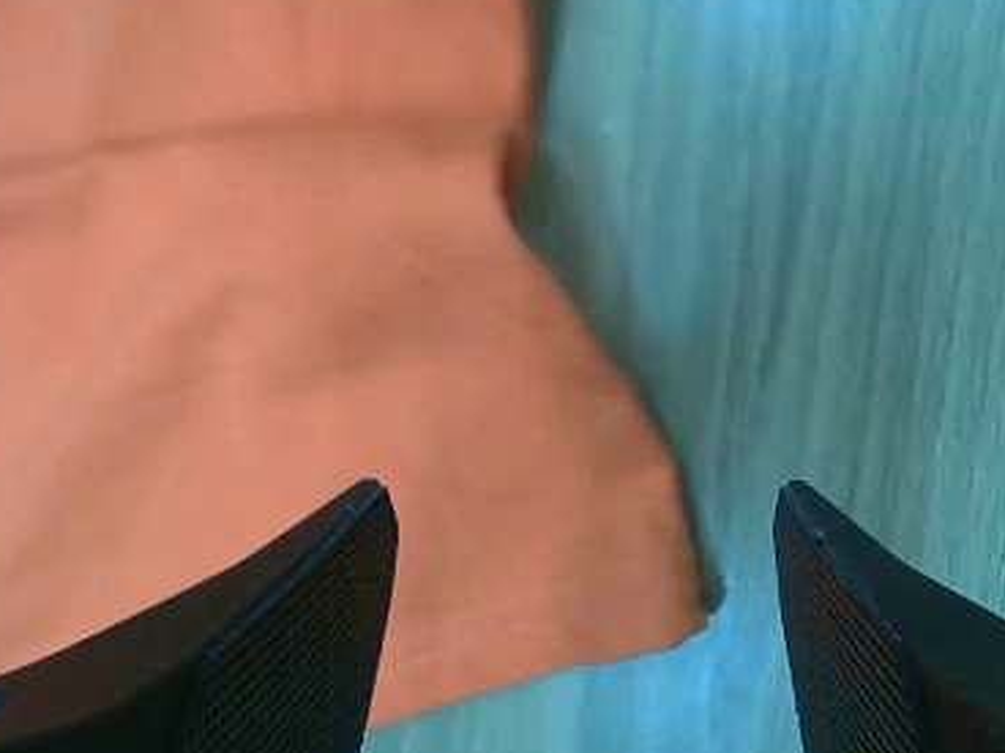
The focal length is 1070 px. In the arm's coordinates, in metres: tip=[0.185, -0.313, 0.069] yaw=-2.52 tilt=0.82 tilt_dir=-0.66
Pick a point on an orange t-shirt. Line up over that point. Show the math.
Orange t-shirt: at (140, 72)
Where the gripper would land: (676, 444)
Gap right in the picture ≈ -0.113 m
Gap up in the picture ≈ 0.075 m
Picture right, in the arm's axes = (cos(yaw), sin(yaw)) = (cos(-2.52), sin(-2.52)) = (-0.813, -0.582)
Picture up, in the arm's axes = (-sin(yaw), cos(yaw)) = (0.582, -0.813)
Move = gap right * picture right + gap up * picture up = -0.113 * (-0.813, -0.582) + 0.075 * (0.582, -0.813) = (0.136, 0.005) m
Goal = tip + move = (0.185, -0.313) + (0.136, 0.005) = (0.321, -0.308) m
Length of the move = sqrt(0.136^2 + 0.005^2) = 0.136 m
Lined up before the move (within 0.02 m)? 0.136 >= 0.02, so no
